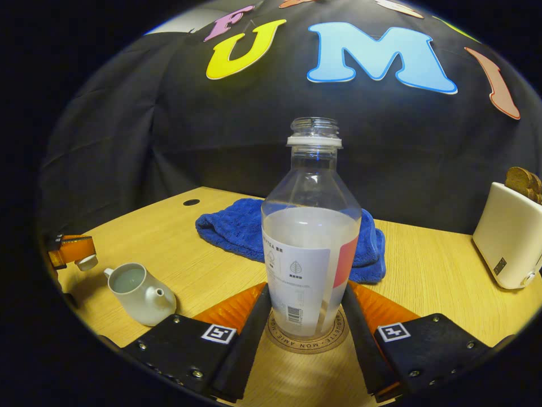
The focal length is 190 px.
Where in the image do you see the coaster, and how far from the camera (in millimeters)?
[337, 333], 120 millimeters

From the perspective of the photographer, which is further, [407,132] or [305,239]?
[407,132]

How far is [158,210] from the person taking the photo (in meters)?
0.569

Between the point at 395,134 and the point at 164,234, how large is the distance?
59.5 centimetres

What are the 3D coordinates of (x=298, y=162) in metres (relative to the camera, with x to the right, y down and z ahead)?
(0.014, -0.025, 0.092)

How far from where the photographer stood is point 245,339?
6.5 centimetres

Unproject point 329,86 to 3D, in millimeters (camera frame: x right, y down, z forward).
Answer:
(125, -326, 336)

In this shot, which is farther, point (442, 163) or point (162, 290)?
point (442, 163)

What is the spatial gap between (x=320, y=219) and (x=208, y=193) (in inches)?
26.37

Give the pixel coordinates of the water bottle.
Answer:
(310, 237)

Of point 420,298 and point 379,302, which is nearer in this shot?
point 379,302

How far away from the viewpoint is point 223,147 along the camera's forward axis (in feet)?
1.905

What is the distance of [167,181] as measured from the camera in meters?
0.851

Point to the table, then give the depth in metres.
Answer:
[439, 265], 0.177 metres

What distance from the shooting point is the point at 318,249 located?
80 millimetres

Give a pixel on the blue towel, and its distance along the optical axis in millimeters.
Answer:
(236, 226), 341 millimeters

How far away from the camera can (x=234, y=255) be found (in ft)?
0.966

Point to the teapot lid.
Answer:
[88, 262]

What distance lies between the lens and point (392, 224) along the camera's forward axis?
347 mm

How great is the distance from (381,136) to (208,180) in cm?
61.9

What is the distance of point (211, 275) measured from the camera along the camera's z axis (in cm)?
24.2

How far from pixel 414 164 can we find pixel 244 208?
40.0 centimetres
